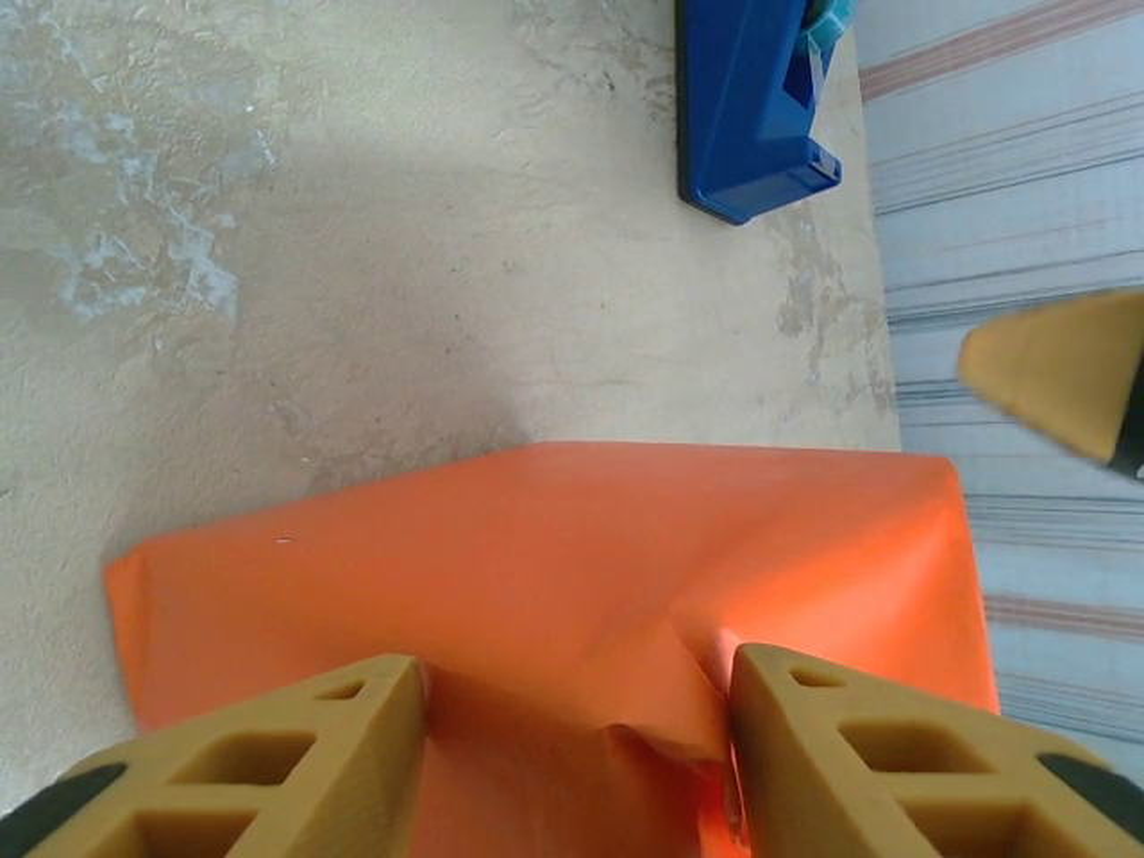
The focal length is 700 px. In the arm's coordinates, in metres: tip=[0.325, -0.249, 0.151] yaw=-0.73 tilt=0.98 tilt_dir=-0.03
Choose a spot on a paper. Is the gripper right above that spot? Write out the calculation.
Paper: at (537, 555)
Where the gripper would land: (570, 678)
Offset right in the image ~ 0.016 m, after correcting for the viewing angle (in raw pixels, the point is left of the landing spot)
Offset up in the image ~ 0.015 m
Image right, in the arm's axes = (cos(yaw), sin(yaw)) = (cos(-0.73), sin(-0.73)) = (0.745, -0.667)
Image up, in the arm's axes = (-sin(yaw), cos(yaw)) = (0.667, 0.745)
Move = offset right * image right + offset up * image up = 0.016 * (0.745, -0.667) + 0.015 * (0.667, 0.745) = (0.022, 0.001) m
New position = tip + move = (0.325, -0.249) + (0.022, 0.001) = (0.347, -0.248) m
Distance to move = sqrt(0.022**2 + 0.001**2) = 0.022 m
Lined up (within 0.02 m)? 0.022 >= 0.02, so no
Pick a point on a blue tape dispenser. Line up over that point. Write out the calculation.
Blue tape dispenser: at (753, 108)
Where the gripper would land: (570, 678)
Offset right in the image ~ 0.227 m
Offset up in the image ~ 0.217 m
Image right, in the arm's axes = (cos(yaw), sin(yaw)) = (cos(-0.73), sin(-0.73)) = (0.745, -0.667)
Image up, in the arm's axes = (-sin(yaw), cos(yaw)) = (0.667, 0.745)
Move = offset right * image right + offset up * image up = 0.227 * (0.745, -0.667) + 0.217 * (0.667, 0.745) = (0.314, 0.010) m
New position = tip + move = (0.325, -0.249) + (0.314, 0.010) = (0.639, -0.239) m
Distance to move = sqrt(0.314**2 + 0.010**2) = 0.314 m
Lined up before moving (within 0.02 m)? 0.314 >= 0.02, so no
